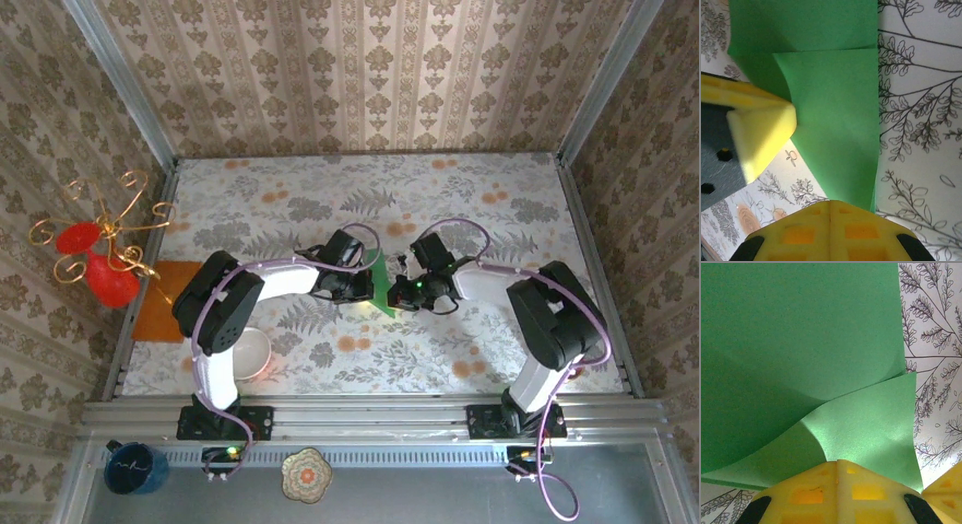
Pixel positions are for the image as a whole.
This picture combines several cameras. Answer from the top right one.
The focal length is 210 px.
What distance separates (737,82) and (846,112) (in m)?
0.063

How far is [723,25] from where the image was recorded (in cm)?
13.5

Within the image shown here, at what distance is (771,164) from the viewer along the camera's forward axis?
14.3 cm

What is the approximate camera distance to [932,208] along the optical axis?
0.270ft

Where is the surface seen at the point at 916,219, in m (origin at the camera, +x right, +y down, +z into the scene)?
(0.035, 0.037, 0.088)

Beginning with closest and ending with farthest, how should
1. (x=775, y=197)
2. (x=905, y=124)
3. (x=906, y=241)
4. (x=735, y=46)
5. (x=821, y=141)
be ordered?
(x=906, y=241) < (x=905, y=124) < (x=821, y=141) < (x=735, y=46) < (x=775, y=197)

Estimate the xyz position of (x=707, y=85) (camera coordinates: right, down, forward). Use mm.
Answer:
(-56, -20, 95)

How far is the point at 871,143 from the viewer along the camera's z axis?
0.090m

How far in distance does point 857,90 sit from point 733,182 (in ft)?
0.212

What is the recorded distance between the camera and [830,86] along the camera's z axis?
0.094m

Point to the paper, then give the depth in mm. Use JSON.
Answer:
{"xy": [831, 109], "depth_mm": 97}

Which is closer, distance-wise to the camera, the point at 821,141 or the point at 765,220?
the point at 821,141

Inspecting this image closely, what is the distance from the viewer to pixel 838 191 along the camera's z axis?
0.353ft

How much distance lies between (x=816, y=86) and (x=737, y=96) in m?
0.036

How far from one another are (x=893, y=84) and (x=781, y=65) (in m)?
0.059

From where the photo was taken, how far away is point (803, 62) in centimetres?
9.9

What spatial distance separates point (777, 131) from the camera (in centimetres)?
9.8

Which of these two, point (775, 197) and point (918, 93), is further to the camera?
point (775, 197)
